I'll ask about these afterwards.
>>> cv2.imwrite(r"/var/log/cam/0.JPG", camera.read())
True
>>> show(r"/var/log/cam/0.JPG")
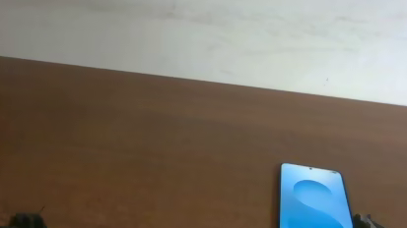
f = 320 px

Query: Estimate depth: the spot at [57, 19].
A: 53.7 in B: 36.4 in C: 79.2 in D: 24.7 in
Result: D
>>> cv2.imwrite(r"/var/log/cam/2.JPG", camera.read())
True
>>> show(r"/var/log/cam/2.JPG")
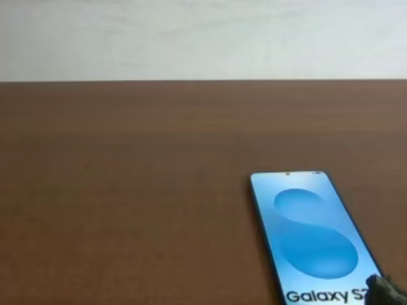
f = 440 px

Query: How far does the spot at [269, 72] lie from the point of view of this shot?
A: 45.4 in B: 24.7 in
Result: B
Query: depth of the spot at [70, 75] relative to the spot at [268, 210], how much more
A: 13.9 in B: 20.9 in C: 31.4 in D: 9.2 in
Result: D
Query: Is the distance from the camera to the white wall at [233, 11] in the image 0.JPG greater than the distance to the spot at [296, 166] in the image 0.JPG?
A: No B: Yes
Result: B
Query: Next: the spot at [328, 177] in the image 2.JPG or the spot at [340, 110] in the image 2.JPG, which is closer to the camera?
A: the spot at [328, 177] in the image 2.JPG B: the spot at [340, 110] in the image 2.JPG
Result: A
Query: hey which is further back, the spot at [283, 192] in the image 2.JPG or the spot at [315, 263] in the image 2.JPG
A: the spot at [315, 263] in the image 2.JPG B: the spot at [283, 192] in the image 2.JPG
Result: B
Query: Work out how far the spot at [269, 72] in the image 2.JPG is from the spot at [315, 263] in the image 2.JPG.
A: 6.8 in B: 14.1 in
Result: B
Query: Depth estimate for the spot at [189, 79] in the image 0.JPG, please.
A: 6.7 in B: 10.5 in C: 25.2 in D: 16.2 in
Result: C
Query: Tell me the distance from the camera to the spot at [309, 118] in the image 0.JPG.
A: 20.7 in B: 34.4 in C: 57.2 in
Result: A
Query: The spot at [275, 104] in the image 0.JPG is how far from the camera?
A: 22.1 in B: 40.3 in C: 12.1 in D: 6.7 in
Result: A
